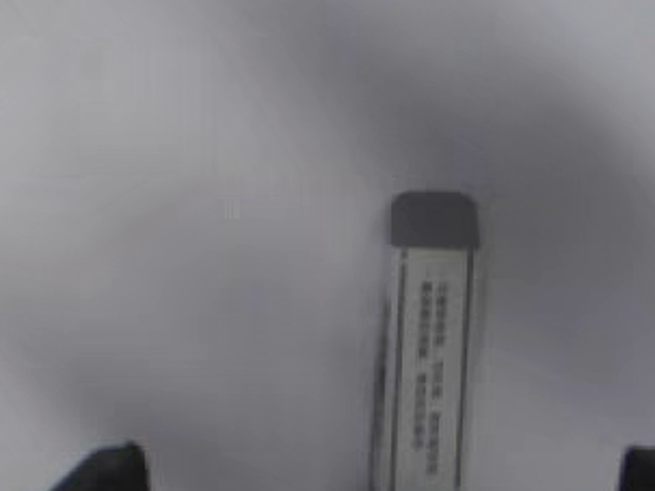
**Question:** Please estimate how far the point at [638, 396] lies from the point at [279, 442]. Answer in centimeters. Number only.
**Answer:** 6.8

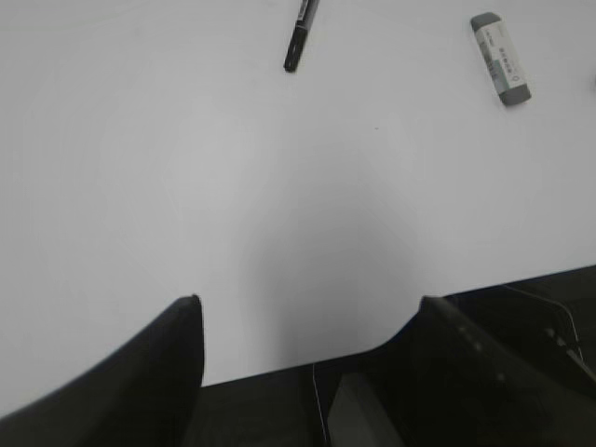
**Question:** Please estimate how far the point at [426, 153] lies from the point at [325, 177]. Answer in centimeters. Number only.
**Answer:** 6.8

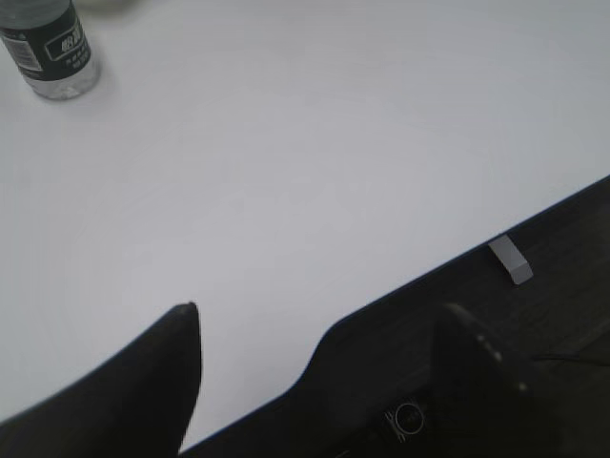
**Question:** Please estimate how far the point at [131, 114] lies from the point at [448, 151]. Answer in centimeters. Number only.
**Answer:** 27.6

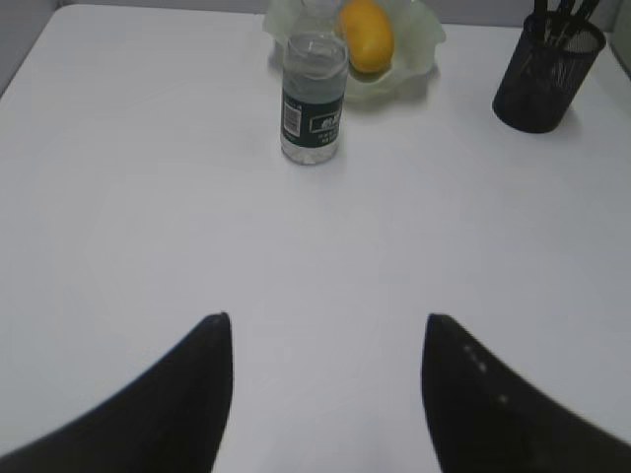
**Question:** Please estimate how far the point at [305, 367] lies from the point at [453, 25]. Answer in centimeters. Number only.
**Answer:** 54.3

